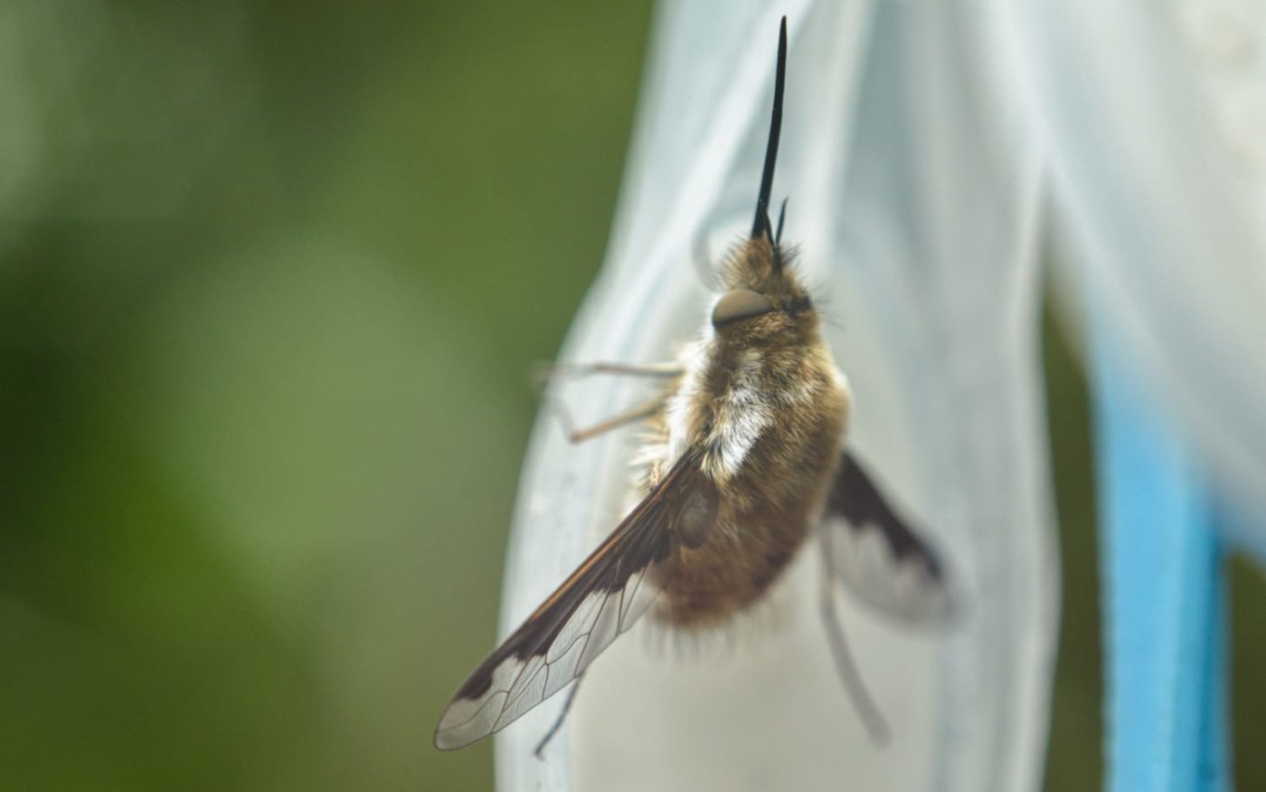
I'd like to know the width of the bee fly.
0.012 metres
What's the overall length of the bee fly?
0.021 metres
